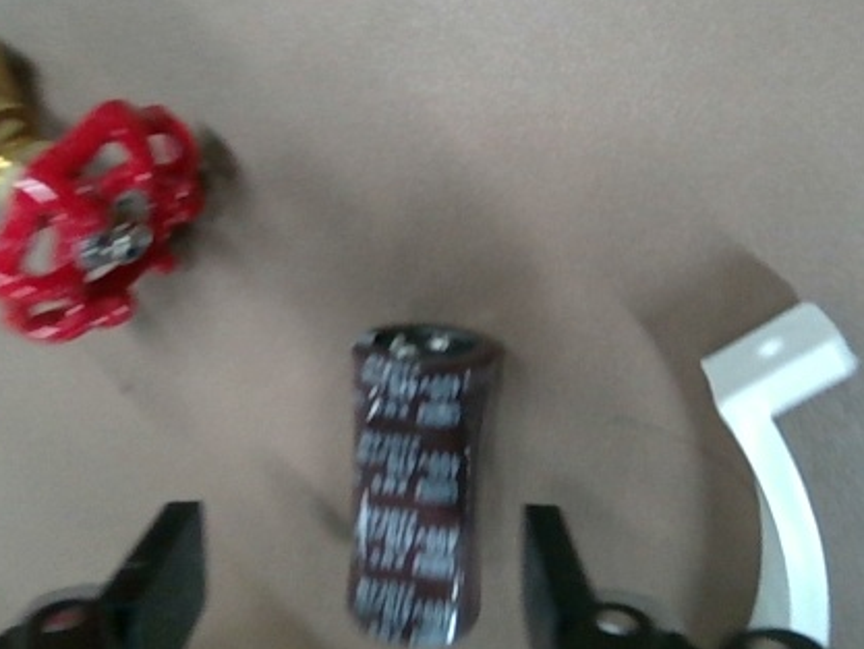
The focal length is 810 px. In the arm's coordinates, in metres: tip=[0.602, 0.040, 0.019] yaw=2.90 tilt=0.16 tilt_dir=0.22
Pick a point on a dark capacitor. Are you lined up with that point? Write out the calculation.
Dark capacitor: at (421, 513)
Spot straight below the gripper: (360, 567)
Offset right in the image ≈ 0.014 m
Offset up in the image ≈ 0.014 m
Image right, in the arm's axes = (cos(yaw), sin(yaw)) = (cos(2.90), sin(2.90)) = (-0.971, 0.239)
Image up, in the arm's axes = (-sin(yaw), cos(yaw)) = (-0.239, -0.971)
Move = offset right × image right + offset up × image up = 0.014 × (-0.971, 0.239) + 0.014 × (-0.239, -0.971) = (-0.017, -0.010) m
Target = tip + move = (0.602, 0.040) + (-0.017, -0.010) = (0.585, 0.030) m
Length of the move = √((-0.017)² + (-0.010)²) = 0.01972 m
Lined up (within 0.02 m)? 0.01972 < 0.02, so yes
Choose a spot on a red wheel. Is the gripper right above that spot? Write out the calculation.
Red wheel: at (81, 212)
Spot straight below the gripper: (360, 567)
Offset right in the image ≈ -0.043 m
Offset up in the image ≈ 0.075 m
Image right, in the arm's axes = (cos(yaw), sin(yaw)) = (cos(2.90), sin(2.90)) = (-0.971, 0.239)
Image up, in the arm's axes = (-sin(yaw), cos(yaw)) = (-0.239, -0.971)
Move = offset right × image right + offset up × image up = -0.043 × (-0.971, 0.239) + 0.075 × (-0.239, -0.971) = (0.024, -0.083) m
Target = tip + move = (0.602, 0.040) + (0.024, -0.083) = (0.626, -0.043) m
Length of the move = √(0.024² + (-0.083)²) = 0.086 m
Lined up (within 0.02 m)? 0.086 ≥ 0.02, so no
